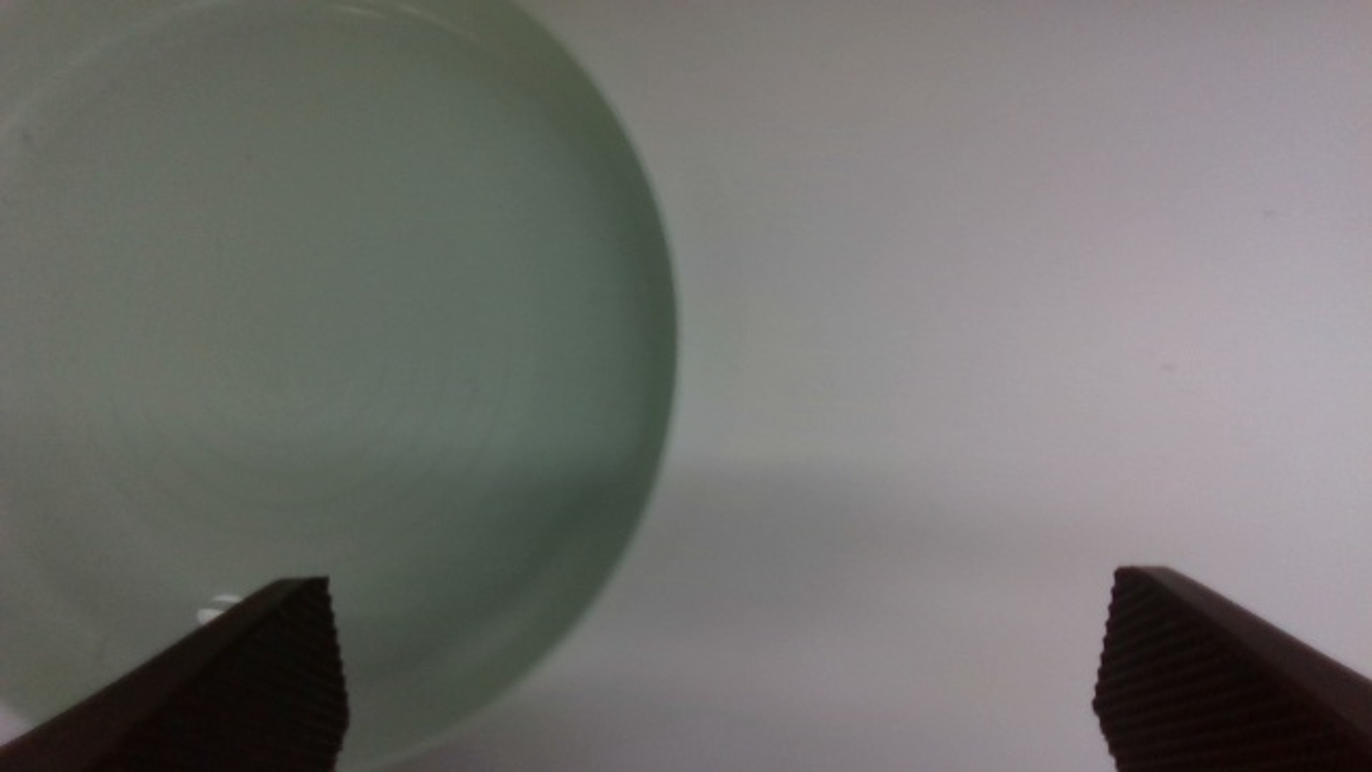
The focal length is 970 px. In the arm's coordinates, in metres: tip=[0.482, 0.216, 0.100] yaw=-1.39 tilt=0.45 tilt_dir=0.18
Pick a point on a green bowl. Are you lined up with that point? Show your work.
Green bowl: at (281, 367)
Spot straight below the gripper: (712, 578)
Gap right in the image ≈ -0.103 m
Gap up in the image ≈ 0.049 m
Image right, in the arm's axes = (cos(yaw), sin(yaw)) = (cos(-1.39), sin(-1.39)) = (0.180, -0.984)
Image up, in the arm's axes = (-sin(yaw), cos(yaw)) = (0.984, 0.180)
Move = gap right × image right + gap up × image up = -0.103 × (0.180, -0.984) + 0.049 × (0.984, 0.180) = (0.030, 0.110) m
Goal = tip + move = (0.482, 0.216) + (0.030, 0.110) = (0.512, 0.326) m
Distance to move = √(0.030² + 0.110²) = 0.114 m
Lined up (within 0.02 m)? 0.114 ≥ 0.02, so no
